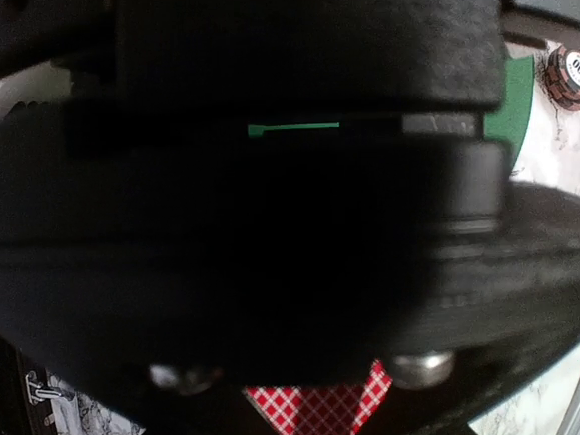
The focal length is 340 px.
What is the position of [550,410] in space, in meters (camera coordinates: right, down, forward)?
(0.201, 0.148, 0.175)

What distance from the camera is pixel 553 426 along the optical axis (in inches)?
6.84

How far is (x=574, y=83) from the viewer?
15.0 cm

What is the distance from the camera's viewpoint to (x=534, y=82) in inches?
6.90

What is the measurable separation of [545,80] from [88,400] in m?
0.44

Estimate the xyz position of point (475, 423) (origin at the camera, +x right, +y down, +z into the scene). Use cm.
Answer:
(13.3, 14.8, 18.5)

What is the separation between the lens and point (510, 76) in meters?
0.18

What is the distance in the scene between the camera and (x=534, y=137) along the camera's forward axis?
177 millimetres

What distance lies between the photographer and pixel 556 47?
17.2 centimetres

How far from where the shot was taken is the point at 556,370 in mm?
175

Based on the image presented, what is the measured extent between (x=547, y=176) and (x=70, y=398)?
0.41m

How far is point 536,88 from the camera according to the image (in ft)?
0.58

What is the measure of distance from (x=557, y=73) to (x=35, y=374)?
471mm

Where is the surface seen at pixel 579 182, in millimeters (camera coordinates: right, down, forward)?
(199, -27, 172)

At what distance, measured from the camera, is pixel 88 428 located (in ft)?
0.77
